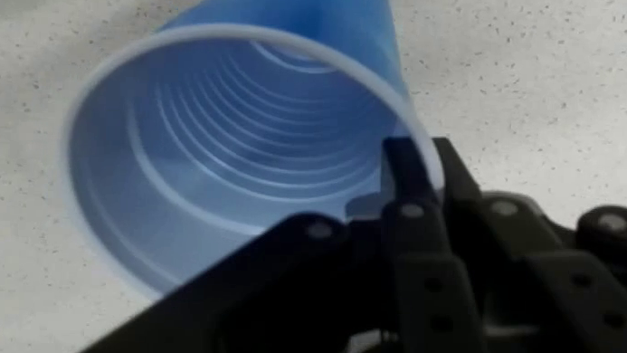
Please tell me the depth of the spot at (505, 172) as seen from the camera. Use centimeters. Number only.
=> 41.7
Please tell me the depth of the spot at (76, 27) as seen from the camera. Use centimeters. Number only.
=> 34.7
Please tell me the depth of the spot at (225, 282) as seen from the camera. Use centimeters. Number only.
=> 10.8
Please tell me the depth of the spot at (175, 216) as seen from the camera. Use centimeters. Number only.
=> 18.5
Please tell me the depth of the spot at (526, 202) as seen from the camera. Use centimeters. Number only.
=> 13.3
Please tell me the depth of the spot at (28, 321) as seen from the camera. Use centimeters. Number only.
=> 52.3
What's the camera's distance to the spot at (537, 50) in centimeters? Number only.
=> 35.8
